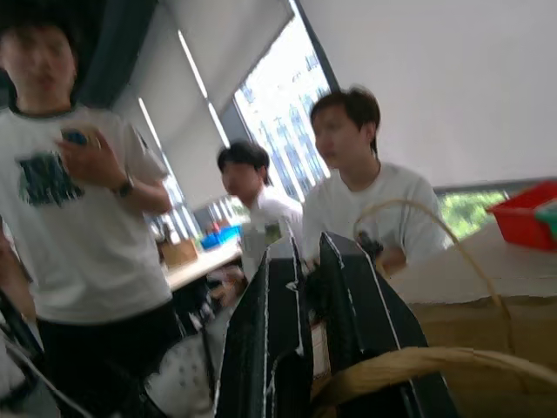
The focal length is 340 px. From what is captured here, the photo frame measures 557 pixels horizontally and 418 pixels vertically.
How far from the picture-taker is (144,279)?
1041 mm

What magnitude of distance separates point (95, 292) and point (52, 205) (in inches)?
10.25

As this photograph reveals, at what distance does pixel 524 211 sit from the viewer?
1.713ft

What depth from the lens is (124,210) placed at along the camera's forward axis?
1.010 meters

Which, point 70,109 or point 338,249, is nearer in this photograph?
point 338,249

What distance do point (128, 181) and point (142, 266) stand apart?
0.930ft

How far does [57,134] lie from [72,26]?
0.940ft

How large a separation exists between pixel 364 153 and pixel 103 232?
77.0 cm

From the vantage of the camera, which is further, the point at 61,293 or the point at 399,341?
the point at 61,293

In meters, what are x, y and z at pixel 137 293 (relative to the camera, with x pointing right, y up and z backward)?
(-0.406, -0.255, -1.024)

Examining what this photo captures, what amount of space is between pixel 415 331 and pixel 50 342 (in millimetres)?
1150

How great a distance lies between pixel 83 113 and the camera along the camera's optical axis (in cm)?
95.6

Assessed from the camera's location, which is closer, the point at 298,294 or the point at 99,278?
the point at 298,294

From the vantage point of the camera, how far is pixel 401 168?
3.212 feet

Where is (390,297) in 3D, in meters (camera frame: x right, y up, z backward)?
(0.024, -0.018, -0.071)

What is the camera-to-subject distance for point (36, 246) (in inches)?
35.53

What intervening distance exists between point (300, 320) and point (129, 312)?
1071mm

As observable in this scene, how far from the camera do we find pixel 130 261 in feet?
3.320

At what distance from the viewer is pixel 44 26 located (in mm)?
843

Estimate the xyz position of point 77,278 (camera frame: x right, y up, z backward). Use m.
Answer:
(-0.540, -0.192, -0.936)

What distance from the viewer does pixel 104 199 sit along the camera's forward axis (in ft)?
3.169
